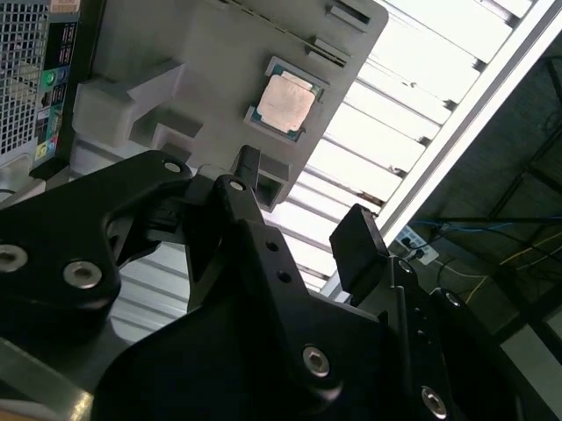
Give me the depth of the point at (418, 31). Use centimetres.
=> approximately 29.8 centimetres
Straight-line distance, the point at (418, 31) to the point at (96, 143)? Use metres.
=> approximately 0.325 metres
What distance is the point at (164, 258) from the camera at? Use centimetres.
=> approximately 42.6 centimetres
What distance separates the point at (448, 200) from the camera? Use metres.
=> approximately 1.296 metres
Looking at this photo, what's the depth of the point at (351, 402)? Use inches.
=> approximately 2.5 inches
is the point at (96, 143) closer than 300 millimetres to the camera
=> nope
